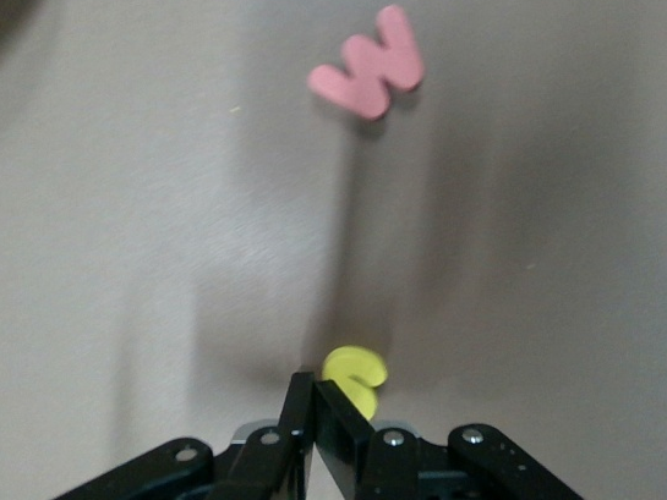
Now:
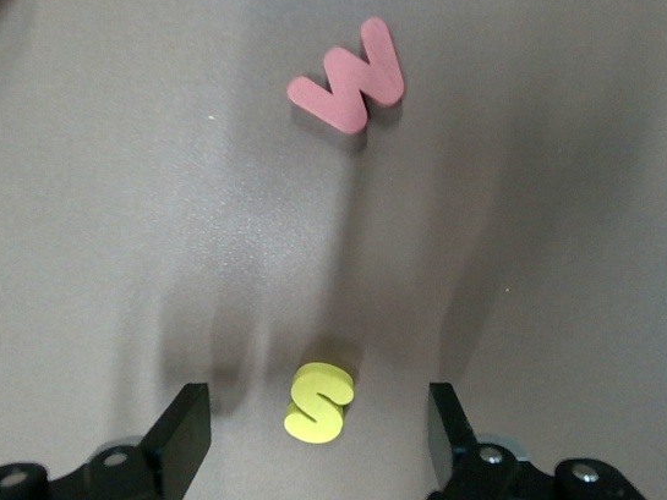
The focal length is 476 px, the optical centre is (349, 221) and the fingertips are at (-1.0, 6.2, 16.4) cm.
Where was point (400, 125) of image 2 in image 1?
[420, 108]
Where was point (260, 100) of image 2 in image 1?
[282, 90]
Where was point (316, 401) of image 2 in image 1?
[349, 384]
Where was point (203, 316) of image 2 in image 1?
[230, 306]
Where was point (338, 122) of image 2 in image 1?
[360, 107]
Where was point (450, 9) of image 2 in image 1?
out of view
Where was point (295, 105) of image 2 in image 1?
[317, 93]
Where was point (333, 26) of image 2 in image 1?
[350, 16]
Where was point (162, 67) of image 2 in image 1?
[186, 63]
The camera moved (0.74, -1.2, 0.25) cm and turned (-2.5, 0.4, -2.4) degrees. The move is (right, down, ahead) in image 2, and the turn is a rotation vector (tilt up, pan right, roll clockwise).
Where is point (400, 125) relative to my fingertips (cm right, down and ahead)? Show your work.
In image 1: (420, 108)
Lens distortion: small
Without the rotation = (420, 108) rotated by (2.5, -0.4, 2.4) degrees = (423, 89)
Disparity in y = 89 - 125 = -36 px
Pixels from centre = 89 - 221 = -132 px
Depth = (focal length * move down - pixels from centre * move ahead) / disparity = (476 * (-1.2) - (-132) * 0.25) / (-36) = (-571.2 - (-33)) / (-36) = -538.2 / (-36) = 15.0 cm
Right of the camera = (x - centre x) * depth / focal length = (400 - 349) * 15.0 / 476 = 1.6 cm
Down from the camera = (y - centre y) * depth / focal length = (125 - 221) * 15.0 / 476 = -3.0 cm
Offset = (right, down, depth) - fingertips = (1.6, -3.0, 15.0) - (-1.0, 6.2, 16.4) = (2.6, -9.2, -1.4) cm
Between the fingers? no
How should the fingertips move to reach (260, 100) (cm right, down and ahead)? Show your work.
In image 1: (282, 90)
Lens distortion: small
Without the rotation = (282, 90) rotated by (2.5, -0.4, 2.4) degrees = (284, 64)
Disparity in y = 64 - 100 = -36 px
Pixels from centre = 64 - 221 = -157 px
Depth = (focal length * move down - pixels from centre * move ahead) / disparity = (476 * (-1.2) - (-157) * 0.25) / (-36) = (-571.2 - (-39.25)) / (-36) = -531.95 / (-36) = 14.8 cm
Right of the camera = (x - centre x) * depth / focal length = (260 - 349) * 14.8 / 476 = -2.8 cm
Down from the camera = (y - centre y) * depth / focal length = (100 - 221) * 14.8 / 476 = -3.8 cm
Offset = (right, down, depth) - fingertips = (-2.8, -3.8, 14.8) - (-1.0, 6.2, 16.4) = (-1.8, -10.0, -1.6) cm
Between the fingers? no
